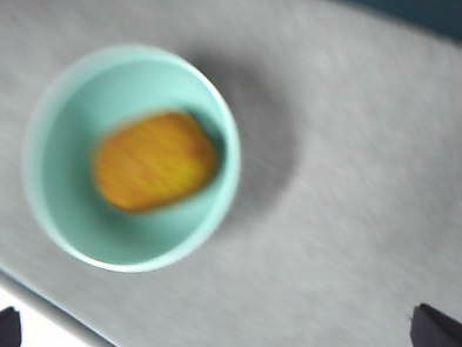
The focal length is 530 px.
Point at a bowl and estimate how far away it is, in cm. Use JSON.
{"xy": [72, 202], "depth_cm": 31.0}
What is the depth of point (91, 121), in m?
0.318
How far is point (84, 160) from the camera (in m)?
0.322
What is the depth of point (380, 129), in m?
0.301
